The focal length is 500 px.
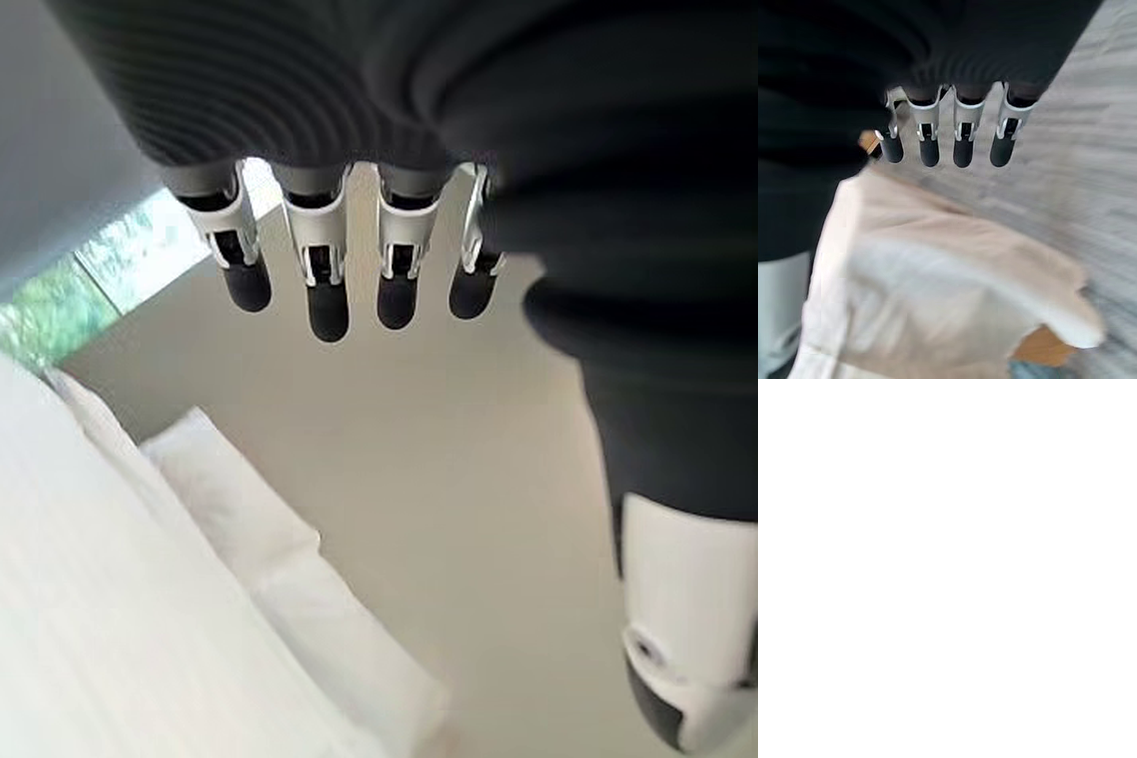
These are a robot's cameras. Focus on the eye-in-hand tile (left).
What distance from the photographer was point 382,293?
0.205 metres

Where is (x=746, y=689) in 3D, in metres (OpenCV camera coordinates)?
(0.064, 0.054, 0.086)

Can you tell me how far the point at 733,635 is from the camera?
0.073 metres

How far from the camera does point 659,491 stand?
0.219ft

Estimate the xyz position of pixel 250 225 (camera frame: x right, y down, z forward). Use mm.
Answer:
(-40, -48, 156)

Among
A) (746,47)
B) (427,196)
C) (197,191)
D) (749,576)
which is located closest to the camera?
(746,47)

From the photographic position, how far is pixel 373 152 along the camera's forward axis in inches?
3.20

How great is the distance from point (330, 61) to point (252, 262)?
4.24 inches

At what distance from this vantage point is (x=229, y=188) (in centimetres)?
13.6

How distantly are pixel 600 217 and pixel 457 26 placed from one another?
0.024 meters

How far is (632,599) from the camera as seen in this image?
0.084 metres

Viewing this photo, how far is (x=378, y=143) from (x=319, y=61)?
15mm

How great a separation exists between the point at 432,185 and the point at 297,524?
0.892 meters

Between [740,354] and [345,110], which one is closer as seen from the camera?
[740,354]

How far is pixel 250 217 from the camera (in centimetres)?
15.5

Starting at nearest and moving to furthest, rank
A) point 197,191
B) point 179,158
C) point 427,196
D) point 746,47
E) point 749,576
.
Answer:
1. point 746,47
2. point 749,576
3. point 179,158
4. point 197,191
5. point 427,196

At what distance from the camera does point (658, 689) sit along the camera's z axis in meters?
0.092

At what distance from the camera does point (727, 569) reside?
0.067 m

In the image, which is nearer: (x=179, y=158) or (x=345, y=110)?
(x=345, y=110)

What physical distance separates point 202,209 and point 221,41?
0.261 feet

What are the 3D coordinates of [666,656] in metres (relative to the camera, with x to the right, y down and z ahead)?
(0.050, 0.048, 0.086)
